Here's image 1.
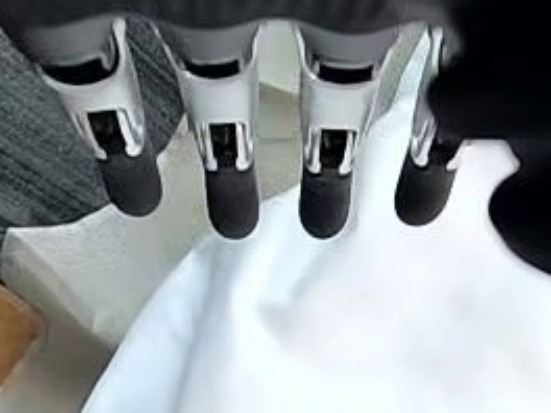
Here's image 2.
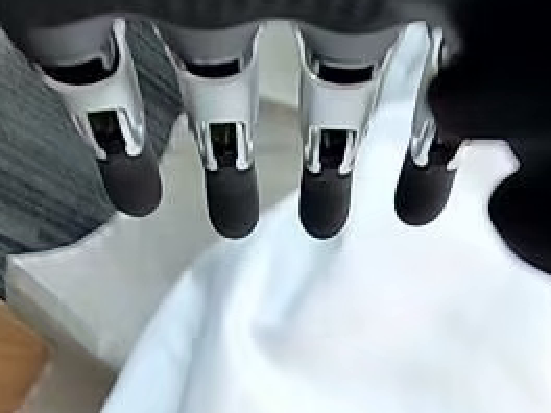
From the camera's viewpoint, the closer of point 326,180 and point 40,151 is point 326,180.
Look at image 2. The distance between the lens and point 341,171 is 6.5 inches.
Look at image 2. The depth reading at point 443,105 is 2.7 inches.
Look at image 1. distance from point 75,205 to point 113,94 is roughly 23.0 inches
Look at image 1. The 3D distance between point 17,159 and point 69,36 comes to 23.2 inches.
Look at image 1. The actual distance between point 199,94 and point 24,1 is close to 2.4 inches.
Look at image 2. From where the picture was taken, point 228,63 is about 5.2 inches away.
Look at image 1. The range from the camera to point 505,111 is 2.4 inches.
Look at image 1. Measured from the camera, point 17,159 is 25.7 inches away.
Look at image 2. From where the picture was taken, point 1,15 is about 3.3 inches away.
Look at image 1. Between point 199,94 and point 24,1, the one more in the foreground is point 24,1.
